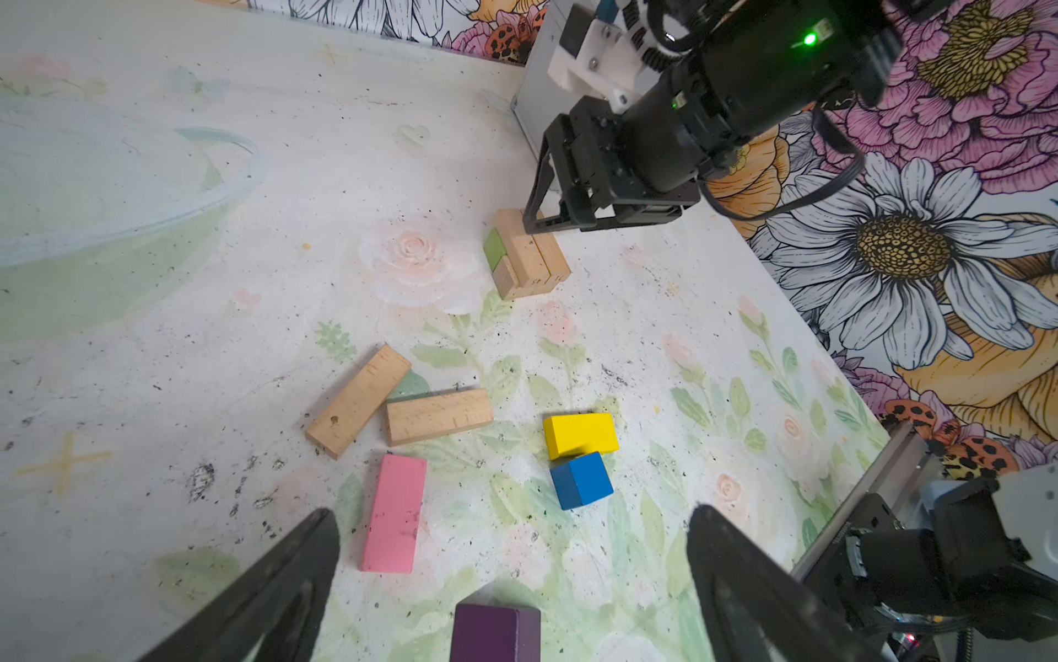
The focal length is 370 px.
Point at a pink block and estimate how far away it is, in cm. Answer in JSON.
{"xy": [398, 497], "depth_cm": 23.0}
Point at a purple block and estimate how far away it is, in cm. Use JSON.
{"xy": [494, 633], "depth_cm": 21.1}
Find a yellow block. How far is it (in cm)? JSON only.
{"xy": [578, 433], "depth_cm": 30.3}
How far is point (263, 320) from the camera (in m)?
0.262
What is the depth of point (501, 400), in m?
0.306
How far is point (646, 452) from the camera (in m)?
0.341
